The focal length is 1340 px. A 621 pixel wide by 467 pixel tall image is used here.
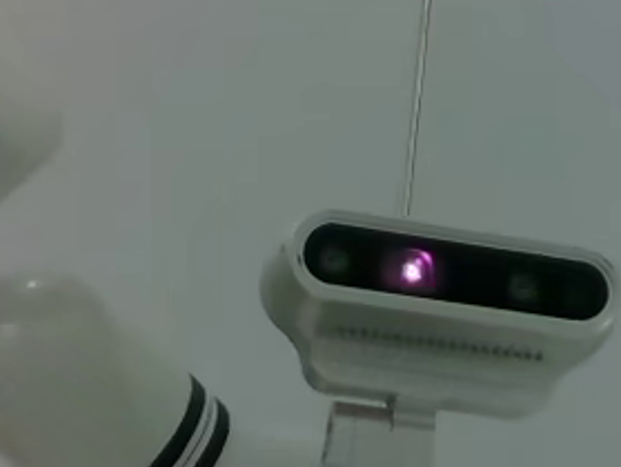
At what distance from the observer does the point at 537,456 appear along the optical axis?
72.3cm

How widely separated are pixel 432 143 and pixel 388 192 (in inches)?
1.43

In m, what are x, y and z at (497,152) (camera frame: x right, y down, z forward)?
(0.102, -0.045, 0.733)

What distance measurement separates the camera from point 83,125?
73.7 cm

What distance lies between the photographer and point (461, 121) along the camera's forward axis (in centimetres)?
73.4

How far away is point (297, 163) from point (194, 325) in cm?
10.4

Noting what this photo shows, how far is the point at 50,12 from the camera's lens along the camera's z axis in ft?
2.43

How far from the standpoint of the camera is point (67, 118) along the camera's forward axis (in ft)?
2.42

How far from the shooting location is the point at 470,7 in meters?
0.74

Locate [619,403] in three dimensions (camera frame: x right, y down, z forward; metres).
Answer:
(0.169, 0.093, 0.724)

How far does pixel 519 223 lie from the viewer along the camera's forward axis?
0.73 metres

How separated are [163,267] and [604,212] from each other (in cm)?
24.1

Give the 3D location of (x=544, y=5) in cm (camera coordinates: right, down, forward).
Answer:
(12.8, -12.5, 73.7)

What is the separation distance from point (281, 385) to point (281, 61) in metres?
0.18

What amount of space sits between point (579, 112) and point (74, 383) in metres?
0.40

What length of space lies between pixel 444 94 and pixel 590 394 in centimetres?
18.3

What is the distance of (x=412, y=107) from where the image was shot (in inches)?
28.93

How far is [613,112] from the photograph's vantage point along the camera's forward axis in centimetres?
73.3
